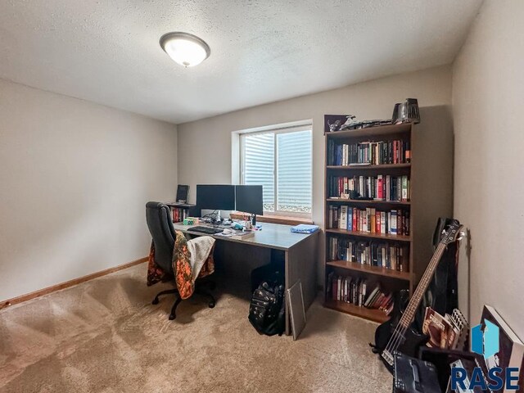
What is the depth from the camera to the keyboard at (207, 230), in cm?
253.3
